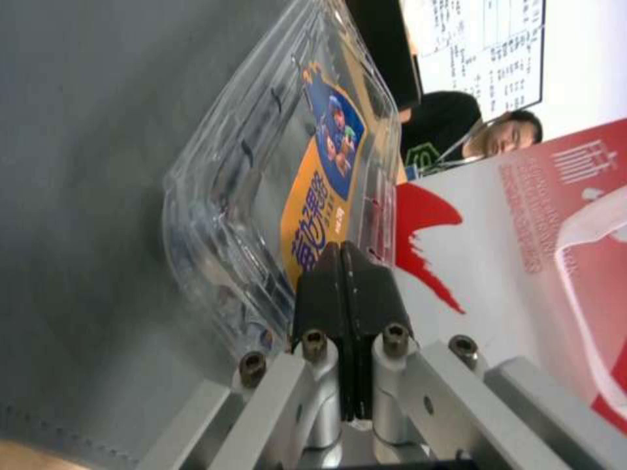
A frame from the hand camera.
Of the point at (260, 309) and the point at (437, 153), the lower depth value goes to the point at (260, 309).
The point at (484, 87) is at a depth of 98 inches.
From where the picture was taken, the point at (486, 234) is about 12 inches away.
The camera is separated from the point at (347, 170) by 8 inches.
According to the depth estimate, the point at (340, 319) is 4 inches from the camera.
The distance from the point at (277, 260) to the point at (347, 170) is 3 inches.
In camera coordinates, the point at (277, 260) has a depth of 5 inches.
